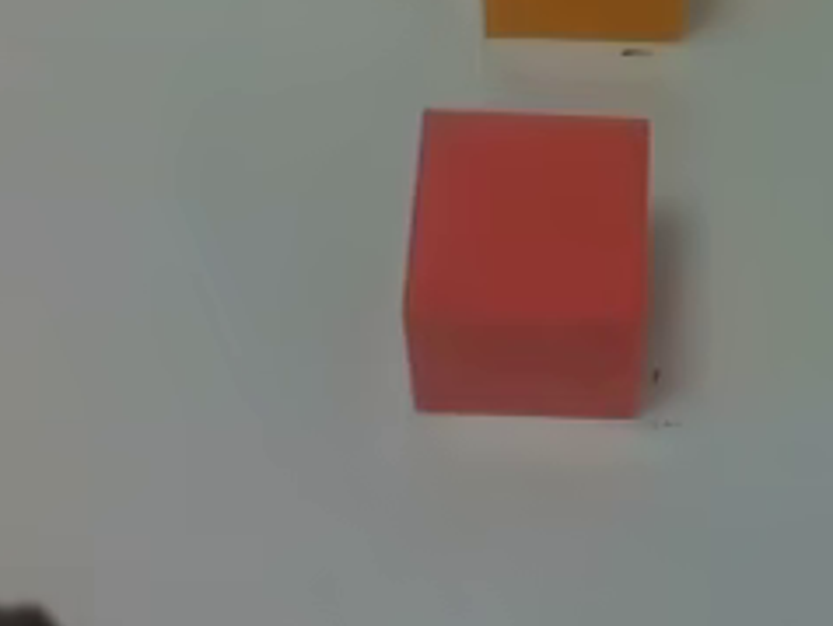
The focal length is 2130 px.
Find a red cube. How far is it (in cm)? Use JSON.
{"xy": [526, 250], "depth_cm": 36.3}
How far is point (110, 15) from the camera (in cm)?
43.9
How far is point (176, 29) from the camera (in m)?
0.438
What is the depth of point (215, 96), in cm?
42.9
